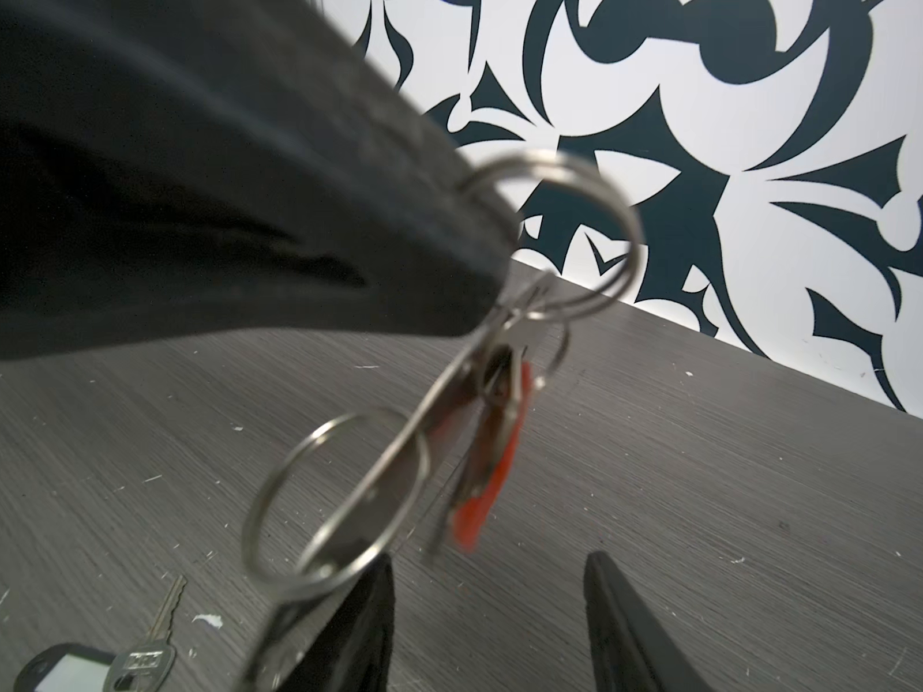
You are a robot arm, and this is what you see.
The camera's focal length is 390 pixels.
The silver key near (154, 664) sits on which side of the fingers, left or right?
left
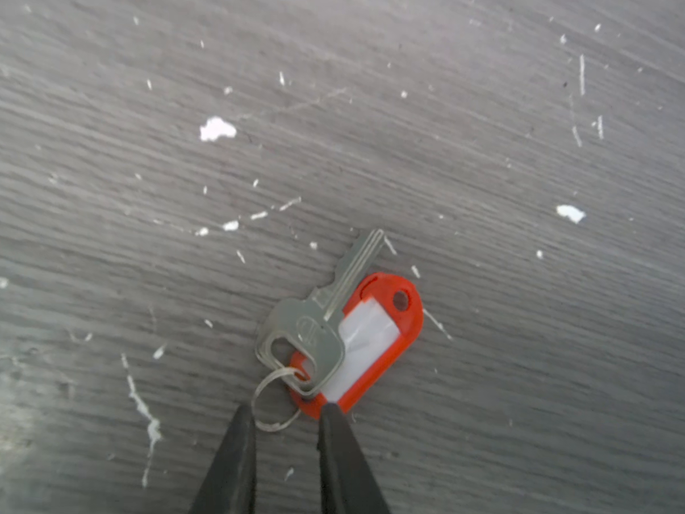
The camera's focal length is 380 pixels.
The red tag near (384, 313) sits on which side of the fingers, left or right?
right
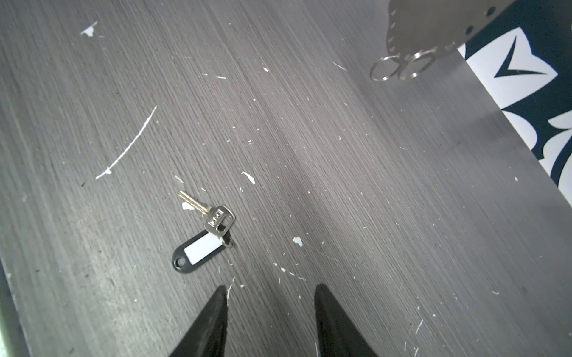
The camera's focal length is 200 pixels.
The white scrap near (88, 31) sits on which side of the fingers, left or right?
left
